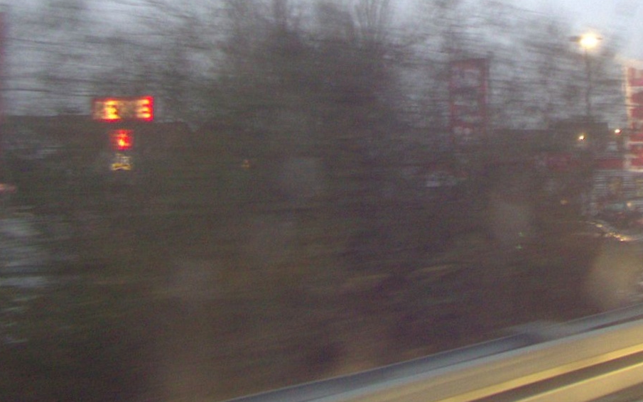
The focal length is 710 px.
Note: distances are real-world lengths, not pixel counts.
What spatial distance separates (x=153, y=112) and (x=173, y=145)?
0.34 meters

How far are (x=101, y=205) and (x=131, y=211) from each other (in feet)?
0.93

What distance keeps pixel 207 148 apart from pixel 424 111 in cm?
281

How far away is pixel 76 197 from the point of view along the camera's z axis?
4.60 m

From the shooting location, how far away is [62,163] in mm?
4655

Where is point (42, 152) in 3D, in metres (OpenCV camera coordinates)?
(-1.77, -0.31, 4.86)

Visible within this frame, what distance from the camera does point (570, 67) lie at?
6.04 metres

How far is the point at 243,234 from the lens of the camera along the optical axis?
184 inches

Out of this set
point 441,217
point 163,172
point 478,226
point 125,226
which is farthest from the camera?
point 441,217

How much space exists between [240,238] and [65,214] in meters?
1.25

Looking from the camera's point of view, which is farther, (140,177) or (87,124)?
(87,124)

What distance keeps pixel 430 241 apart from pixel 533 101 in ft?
4.54

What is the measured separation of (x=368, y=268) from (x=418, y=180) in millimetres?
7609

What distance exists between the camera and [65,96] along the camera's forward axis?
191 inches

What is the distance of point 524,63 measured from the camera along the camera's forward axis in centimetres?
575

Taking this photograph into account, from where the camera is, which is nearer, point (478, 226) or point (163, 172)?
point (163, 172)

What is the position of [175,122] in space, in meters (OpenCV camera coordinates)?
(-0.80, -0.43, 4.11)

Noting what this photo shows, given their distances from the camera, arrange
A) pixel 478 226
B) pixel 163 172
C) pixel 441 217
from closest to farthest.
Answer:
pixel 163 172, pixel 478 226, pixel 441 217

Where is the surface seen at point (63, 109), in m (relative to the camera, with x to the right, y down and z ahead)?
(-1.66, -0.59, 4.91)

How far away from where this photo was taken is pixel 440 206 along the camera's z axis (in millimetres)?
6164

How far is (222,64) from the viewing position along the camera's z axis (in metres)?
4.33

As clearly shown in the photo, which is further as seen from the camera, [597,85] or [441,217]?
[441,217]

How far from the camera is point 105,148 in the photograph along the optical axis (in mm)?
4466
